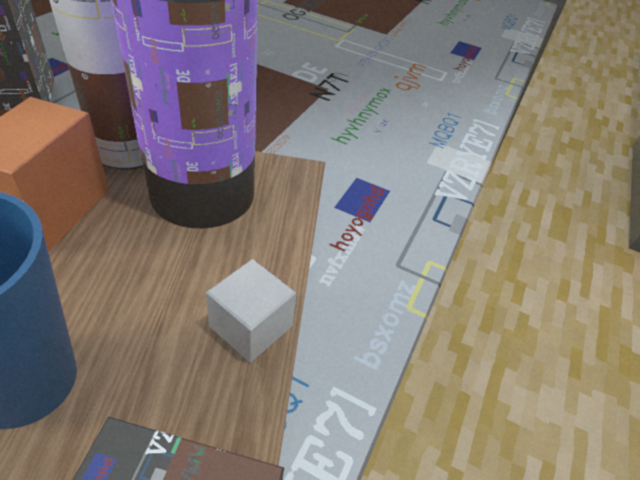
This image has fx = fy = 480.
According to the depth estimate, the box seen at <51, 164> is 28.5 cm from the camera.
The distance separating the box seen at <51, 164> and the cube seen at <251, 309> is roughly 15.1 cm.
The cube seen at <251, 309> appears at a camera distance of 25.1 cm.
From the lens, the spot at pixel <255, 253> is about 32.4 cm away.
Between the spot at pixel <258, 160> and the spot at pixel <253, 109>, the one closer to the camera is the spot at pixel <253, 109>.
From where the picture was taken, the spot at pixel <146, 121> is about 28.1 cm away.
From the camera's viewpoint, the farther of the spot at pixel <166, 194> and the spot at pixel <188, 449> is the spot at pixel <166, 194>.
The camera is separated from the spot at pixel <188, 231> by 33.1 cm.
